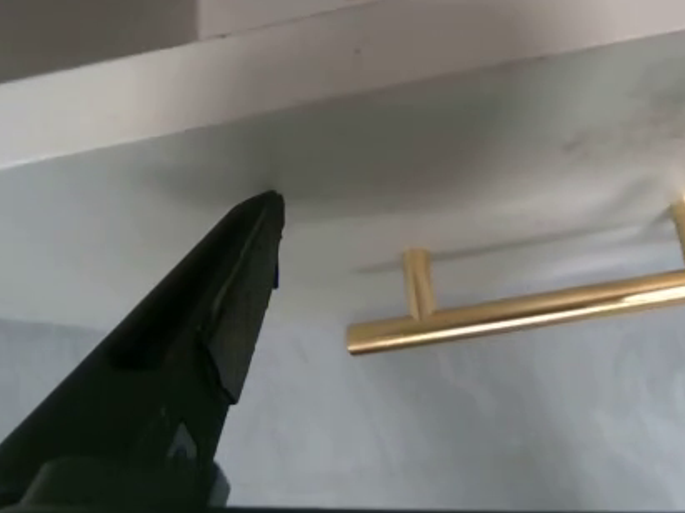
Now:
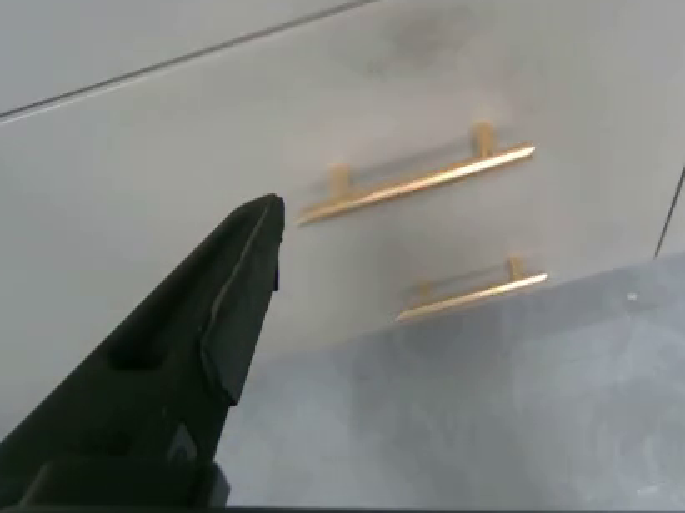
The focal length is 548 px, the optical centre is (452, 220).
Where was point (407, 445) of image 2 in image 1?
[408, 368]
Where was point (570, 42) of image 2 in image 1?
out of view
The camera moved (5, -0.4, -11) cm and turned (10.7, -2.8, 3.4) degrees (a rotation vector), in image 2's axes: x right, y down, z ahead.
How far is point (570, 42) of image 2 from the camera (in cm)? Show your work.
Same point in image 1: out of view, so can't triangulate
Depth ≈ 26.9 cm
